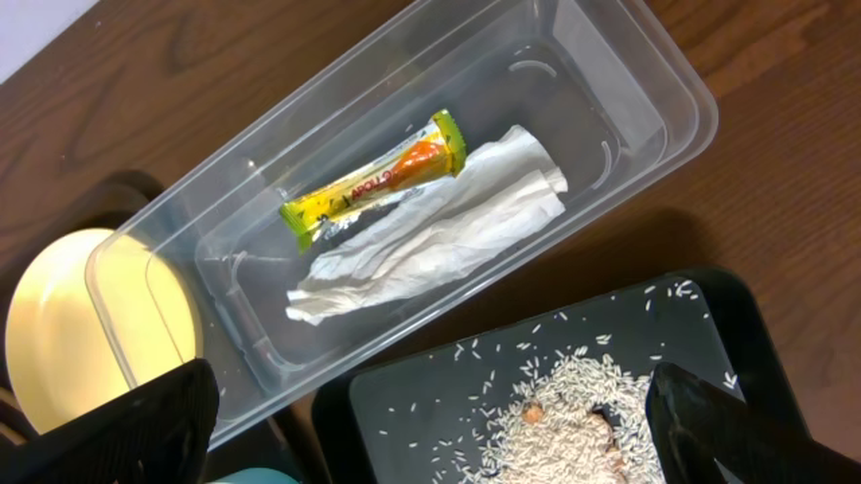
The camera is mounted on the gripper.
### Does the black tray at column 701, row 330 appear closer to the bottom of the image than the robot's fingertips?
No.

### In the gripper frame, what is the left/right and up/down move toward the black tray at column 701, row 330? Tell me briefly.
Shift 17.0 cm to the right and 9.2 cm down.

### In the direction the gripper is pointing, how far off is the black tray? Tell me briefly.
That'd be 15.1 cm.

